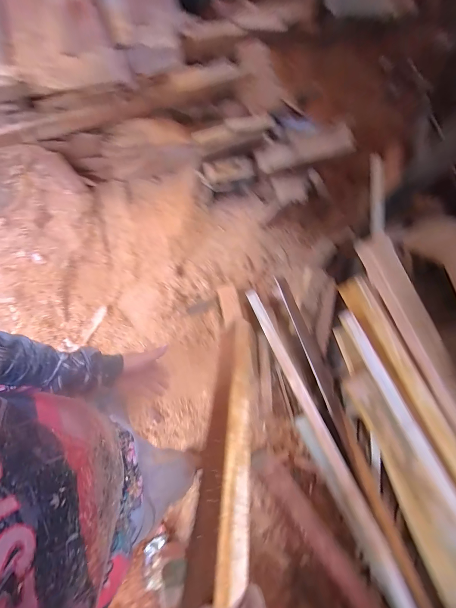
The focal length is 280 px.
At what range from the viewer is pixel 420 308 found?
967 millimetres

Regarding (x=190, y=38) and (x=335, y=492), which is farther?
(x=335, y=492)

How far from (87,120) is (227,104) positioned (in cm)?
56.0

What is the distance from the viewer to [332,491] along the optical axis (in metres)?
1.147

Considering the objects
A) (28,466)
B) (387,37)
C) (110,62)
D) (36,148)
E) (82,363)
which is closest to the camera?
(28,466)

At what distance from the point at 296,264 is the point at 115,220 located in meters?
0.944

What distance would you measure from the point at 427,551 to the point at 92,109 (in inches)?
81.62

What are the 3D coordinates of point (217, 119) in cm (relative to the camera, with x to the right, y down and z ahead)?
(-5.4, -77.7, 125.2)

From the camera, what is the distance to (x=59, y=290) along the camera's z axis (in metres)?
1.293

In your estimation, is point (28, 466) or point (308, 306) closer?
point (28, 466)

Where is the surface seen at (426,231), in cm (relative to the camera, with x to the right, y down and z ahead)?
(81.0, -28.9, 123.6)

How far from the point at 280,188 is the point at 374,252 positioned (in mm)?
479

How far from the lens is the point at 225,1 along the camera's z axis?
128.0cm

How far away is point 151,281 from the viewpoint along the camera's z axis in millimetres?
1372

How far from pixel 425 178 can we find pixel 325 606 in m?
1.785

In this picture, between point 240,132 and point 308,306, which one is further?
point 308,306

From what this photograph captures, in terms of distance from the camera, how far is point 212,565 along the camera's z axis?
327 mm

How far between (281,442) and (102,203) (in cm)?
145.0

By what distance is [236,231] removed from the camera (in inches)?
55.46

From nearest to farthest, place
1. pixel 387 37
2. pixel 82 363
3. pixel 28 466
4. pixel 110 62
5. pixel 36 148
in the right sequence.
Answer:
pixel 28 466, pixel 82 363, pixel 110 62, pixel 36 148, pixel 387 37

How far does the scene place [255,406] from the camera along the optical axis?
1240mm

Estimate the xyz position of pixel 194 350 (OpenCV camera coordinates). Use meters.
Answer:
(-0.164, 0.226, 1.287)

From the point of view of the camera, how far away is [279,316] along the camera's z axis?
4.431 feet
